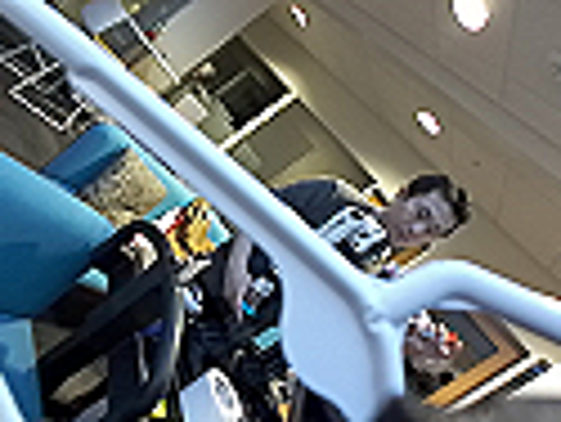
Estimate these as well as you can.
Prompt: Find the distance between the spot at (60, 240) and the camera. Tell me briefly.
Response: 92.6 cm or so.

Prompt: depth from camera for the spot at (114, 186)
Tell me briefly.
Response: 174.0 cm or so.

Prompt: what is distance of the sofa at (6, 231) to the camera
Answer in a sentence.
Response: That's 84.3 cm.

Prompt: How far back from the lens is the spot at (20, 213)? Tell me briefly.
Response: 84.6 cm, roughly.

Prompt: Distance from camera: which is greater, the spot at (127, 249) or the spot at (15, 231)? Answer in a sentence.
Response: The spot at (127, 249) is further.

Prompt: How far is the spot at (60, 240) to the sofa at (6, 231)? Tell me briefly.
Response: Close to 11.4 cm.

Prompt: Give an estimate of the distance between the spot at (20, 213) and the spot at (92, 249). Tell me briefly.
Response: ~19.3 cm

